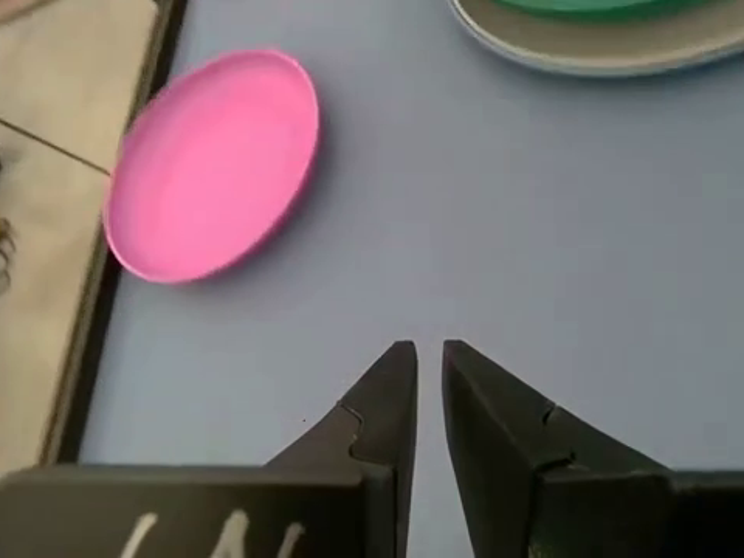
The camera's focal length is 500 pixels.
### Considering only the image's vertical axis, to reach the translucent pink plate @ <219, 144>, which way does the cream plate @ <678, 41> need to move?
down

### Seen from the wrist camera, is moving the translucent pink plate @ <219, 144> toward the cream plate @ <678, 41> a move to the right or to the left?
right

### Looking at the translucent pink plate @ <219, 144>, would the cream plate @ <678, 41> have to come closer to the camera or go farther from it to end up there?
farther

